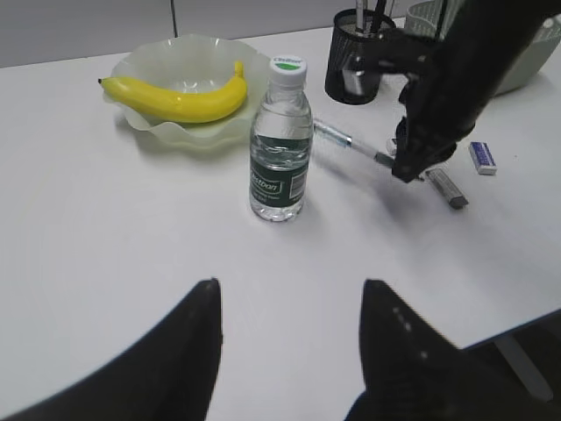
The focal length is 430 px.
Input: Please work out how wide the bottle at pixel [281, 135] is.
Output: 0.054m
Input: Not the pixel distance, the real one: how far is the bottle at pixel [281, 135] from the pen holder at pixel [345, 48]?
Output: 0.249m
